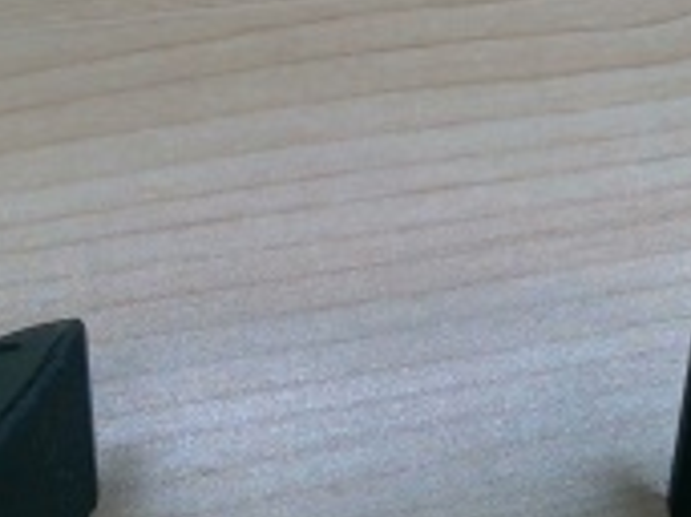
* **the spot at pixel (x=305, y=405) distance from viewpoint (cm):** 11
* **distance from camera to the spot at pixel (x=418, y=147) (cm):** 14
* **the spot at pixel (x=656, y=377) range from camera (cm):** 12
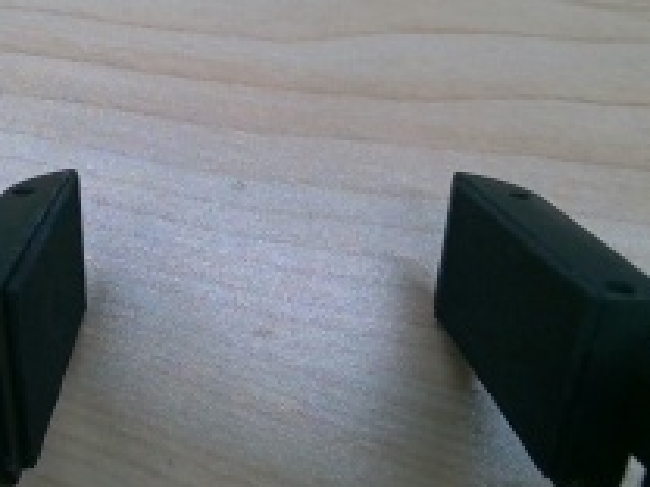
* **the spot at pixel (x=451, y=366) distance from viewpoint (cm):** 11
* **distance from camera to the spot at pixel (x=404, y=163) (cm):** 12
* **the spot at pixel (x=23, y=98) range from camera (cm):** 12
